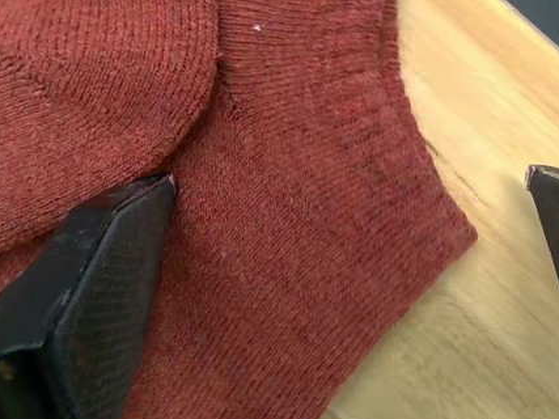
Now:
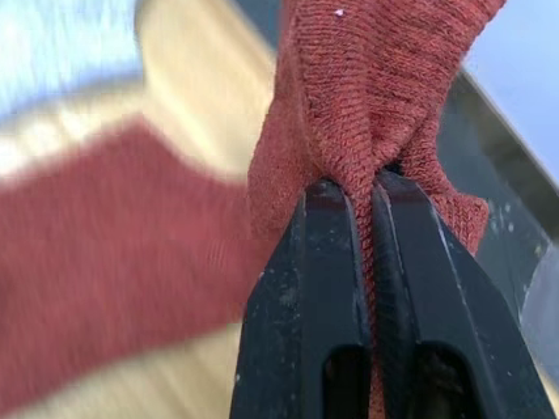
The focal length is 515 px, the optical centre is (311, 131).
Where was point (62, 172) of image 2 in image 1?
out of view
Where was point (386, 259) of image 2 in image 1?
on the gripper
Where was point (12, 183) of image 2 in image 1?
out of view
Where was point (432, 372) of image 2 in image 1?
on the gripper
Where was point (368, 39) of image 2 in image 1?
moved
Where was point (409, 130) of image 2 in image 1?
moved
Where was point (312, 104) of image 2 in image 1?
moved
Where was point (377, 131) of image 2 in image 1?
moved
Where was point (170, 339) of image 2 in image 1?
hidden
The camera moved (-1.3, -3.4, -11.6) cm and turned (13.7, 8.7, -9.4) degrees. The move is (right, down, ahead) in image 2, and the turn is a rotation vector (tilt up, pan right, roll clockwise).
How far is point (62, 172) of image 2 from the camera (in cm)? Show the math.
Match in image 1: out of view, so can't triangulate
Estimated depth ~ 21.6 cm
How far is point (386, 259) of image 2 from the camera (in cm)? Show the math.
Match in image 1: it moves with the camera, so can't triangulate
Estimated depth ~ 7.3 cm
